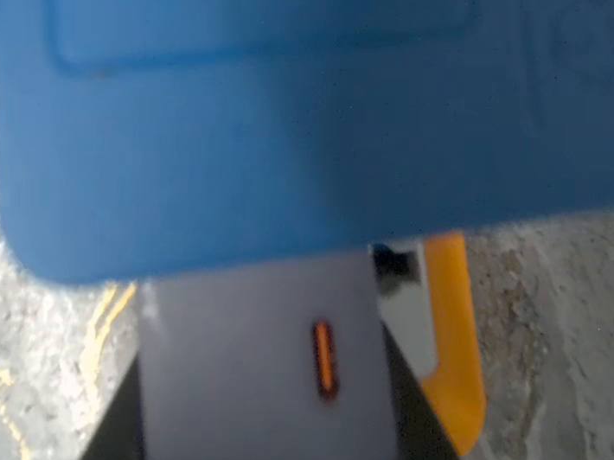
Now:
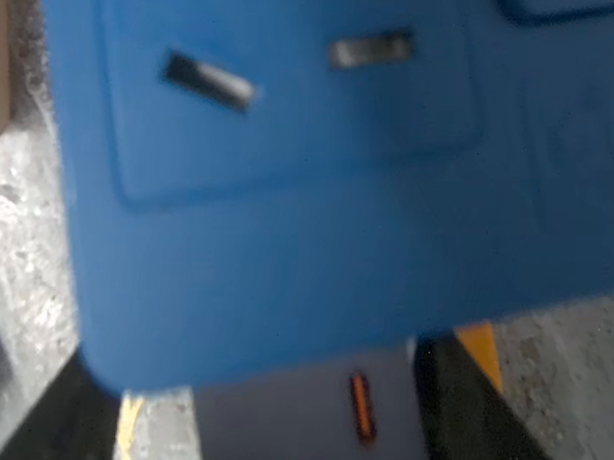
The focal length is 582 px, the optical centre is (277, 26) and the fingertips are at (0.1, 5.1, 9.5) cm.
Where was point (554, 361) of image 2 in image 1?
[537, 273]
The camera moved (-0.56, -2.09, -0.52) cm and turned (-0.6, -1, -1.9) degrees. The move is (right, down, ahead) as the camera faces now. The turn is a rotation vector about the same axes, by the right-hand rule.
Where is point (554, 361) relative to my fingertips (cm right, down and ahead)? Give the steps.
In image 1: (537, 273)
Lens distortion: small
With the camera's turn undone = (537, 273) rotated by (0.6, 1, 1.9) degrees = (540, 276)
Parallax in y = 276 - 361 = -85 px
Pixels from centre = 276 - 26 = 250 px
Depth = (focal length * move down - pixels from centre * move ahead) / parallax = (582 * (-2.09) - 250 * (-0.52)) / (-85) = (-1216.38 - (-130)) / (-85) = -1086.38 / (-85) = 12.8 cm
Right of the camera ~ 6.1 cm
Down from the camera ~ 6.9 cm
Offset = (right, down, depth) - fingertips = (6.1, 6.9, 12.8) - (0.1, 5.1, 9.5) = (6.0, 1.8, 3.3) cm
Between the fingers? no
